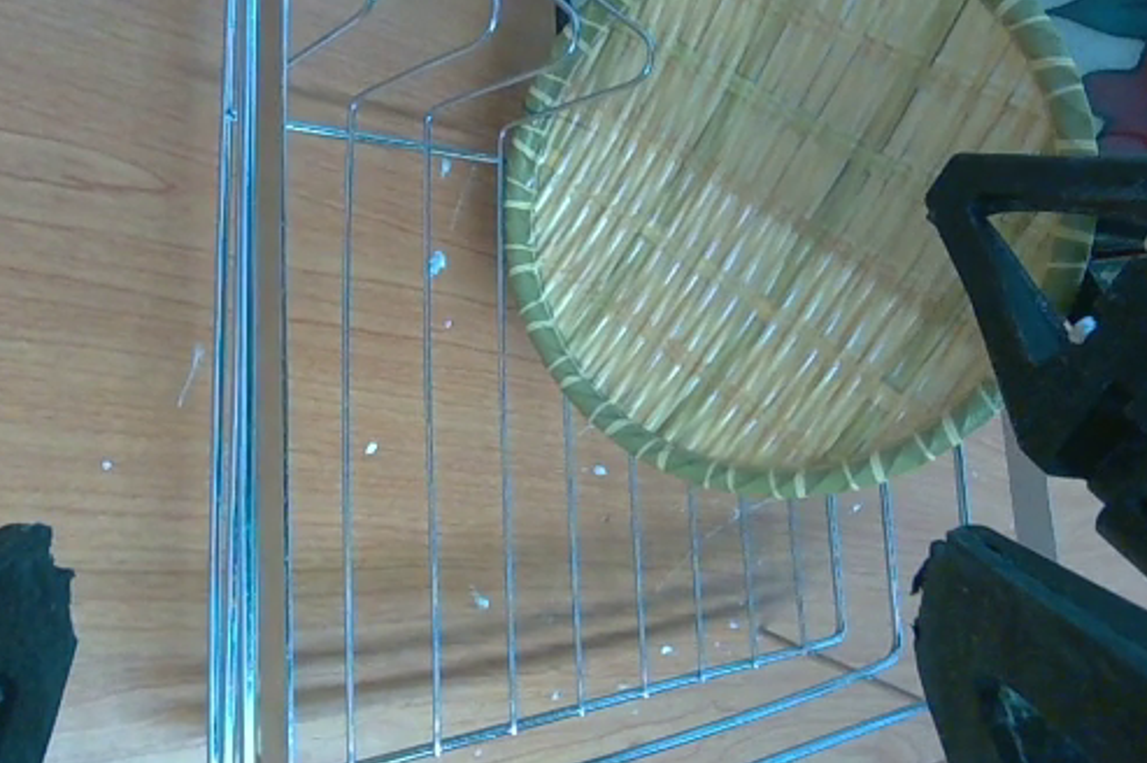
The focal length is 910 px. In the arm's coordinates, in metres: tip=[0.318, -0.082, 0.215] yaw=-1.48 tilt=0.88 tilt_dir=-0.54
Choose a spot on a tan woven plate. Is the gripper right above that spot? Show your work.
Tan woven plate: at (738, 291)
Going straight down, the gripper lands at: (80, 516)
Offset right in the image ~ 0.170 m
Offset up in the image ~ 0.069 m
Image right, in the arm's axes = (cos(yaw), sin(yaw)) = (cos(-1.48), sin(-1.48)) = (0.091, -0.996)
Image up, in the arm's axes = (-sin(yaw), cos(yaw)) = (0.996, 0.091)
Move = offset right * image right + offset up * image up = 0.170 * (0.091, -0.996) + 0.069 * (0.996, 0.091) = (0.084, -0.163) m
Target = tip + move = (0.318, -0.082) + (0.084, -0.163) = (0.402, -0.245) m
Length of the move = sqrt(0.084**2 + (-0.163)**2) = 0.183 m
Lined up (within 0.02 m)? 0.183 >= 0.02, so no
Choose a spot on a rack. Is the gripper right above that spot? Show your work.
Rack: at (640, 605)
Going straight down, the gripper lands at: (80, 516)
Offset right in the image ~ 0.214 m
Offset up in the image ~ -0.040 m
Image right, in the arm's axes = (cos(yaw), sin(yaw)) = (cos(-1.48), sin(-1.48)) = (0.091, -0.996)
Image up, in the arm's axes = (-sin(yaw), cos(yaw)) = (0.996, 0.091)
Move = offset right * image right + offset up * image up = 0.214 * (0.091, -0.996) + (-0.040) * (0.996, 0.091) = (-0.020, -0.217) m
Target = tip + move = (0.318, -0.082) + (-0.020, -0.217) = (0.298, -0.299) m
Length of the move = sqrt((-0.020)**2 + (-0.217)**2) = 0.218 m
Lined up (within 0.02 m)? 0.218 >= 0.02, so no
